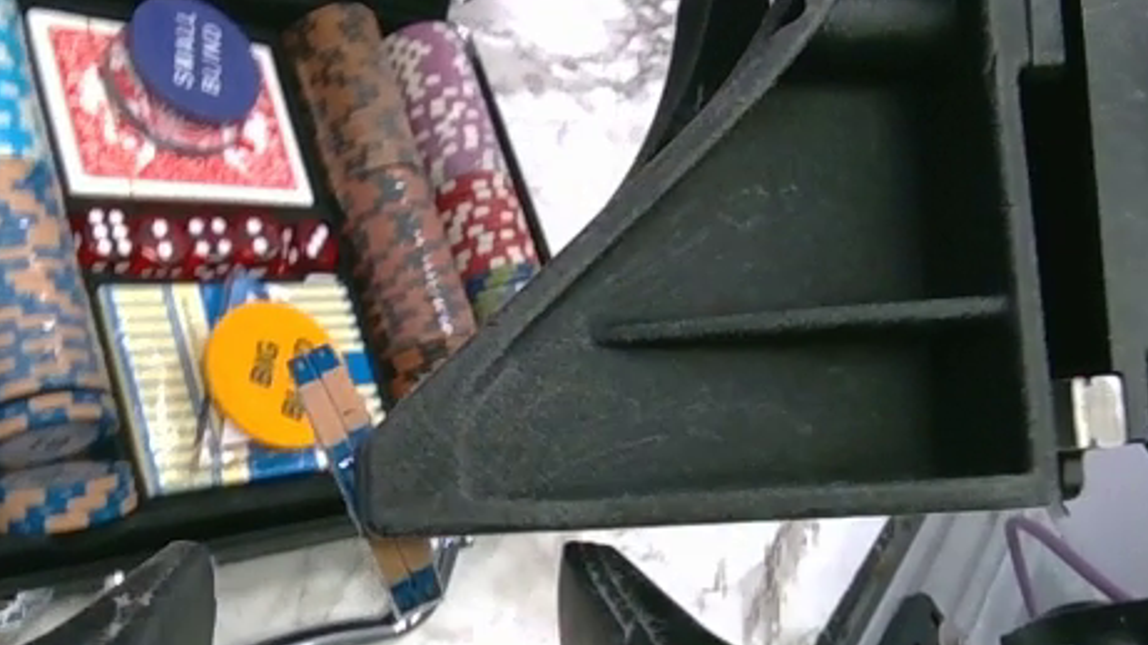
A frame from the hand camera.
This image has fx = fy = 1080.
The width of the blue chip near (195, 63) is 0.046 meters.
